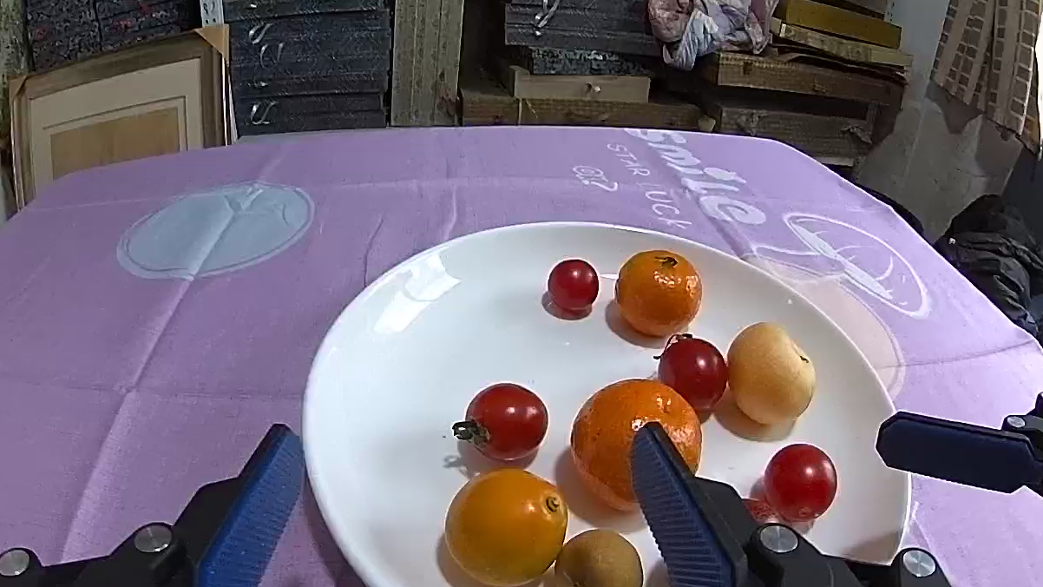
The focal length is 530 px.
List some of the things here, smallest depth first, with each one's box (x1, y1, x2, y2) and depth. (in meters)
1. red cherry tomato: [764, 444, 837, 522], 0.163 m
2. orange tangerine: [571, 379, 702, 511], 0.173 m
3. red cherry tomato: [453, 383, 548, 462], 0.193 m
4. yellow round fruit: [727, 322, 816, 425], 0.198 m
5. red cherry tomato: [658, 334, 727, 412], 0.215 m
6. red cherry tomato: [548, 259, 599, 314], 0.276 m
7. wooden picture frame: [10, 27, 229, 207], 1.025 m

